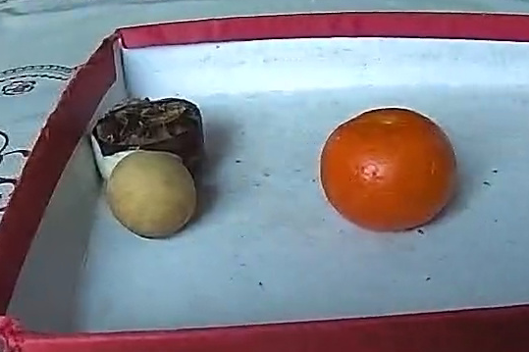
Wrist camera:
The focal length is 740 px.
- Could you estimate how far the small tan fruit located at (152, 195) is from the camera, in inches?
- 8.7 inches from the camera.
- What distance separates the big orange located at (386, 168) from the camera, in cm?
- 22.2 centimetres.
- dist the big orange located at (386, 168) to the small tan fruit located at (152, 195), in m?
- It's about 0.072 metres.
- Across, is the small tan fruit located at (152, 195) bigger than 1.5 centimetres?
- Yes
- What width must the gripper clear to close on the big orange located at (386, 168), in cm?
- It's about 4.3 centimetres across.
